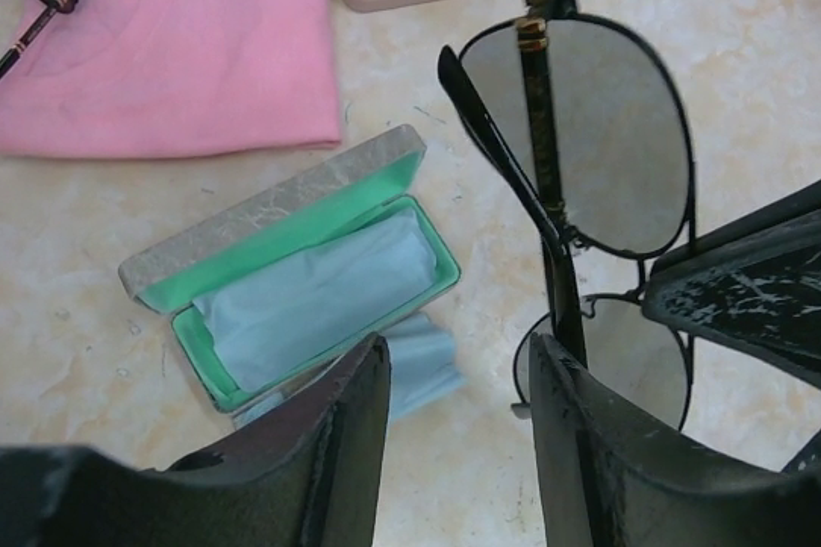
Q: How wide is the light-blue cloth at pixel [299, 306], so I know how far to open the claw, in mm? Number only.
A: 57
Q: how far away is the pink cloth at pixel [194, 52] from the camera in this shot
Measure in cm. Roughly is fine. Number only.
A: 36
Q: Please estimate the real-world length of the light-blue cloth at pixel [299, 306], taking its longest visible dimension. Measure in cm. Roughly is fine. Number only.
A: 14
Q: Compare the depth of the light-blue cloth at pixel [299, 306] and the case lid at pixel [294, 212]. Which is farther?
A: light-blue cloth
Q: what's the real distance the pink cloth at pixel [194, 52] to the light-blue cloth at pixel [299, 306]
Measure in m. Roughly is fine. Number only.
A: 0.17
